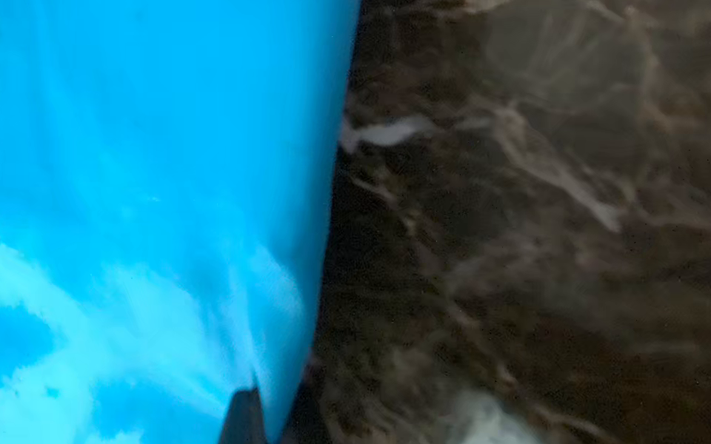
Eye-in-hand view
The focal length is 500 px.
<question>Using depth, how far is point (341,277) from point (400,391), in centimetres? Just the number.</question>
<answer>2.5</answer>
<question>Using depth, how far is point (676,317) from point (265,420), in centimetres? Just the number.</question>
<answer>6.6</answer>
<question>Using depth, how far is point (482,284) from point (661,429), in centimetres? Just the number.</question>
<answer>3.1</answer>
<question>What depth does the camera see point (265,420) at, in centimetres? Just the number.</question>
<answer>9.1</answer>
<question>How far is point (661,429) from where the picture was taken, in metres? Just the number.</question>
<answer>0.093</answer>
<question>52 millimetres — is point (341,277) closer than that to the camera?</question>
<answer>no</answer>
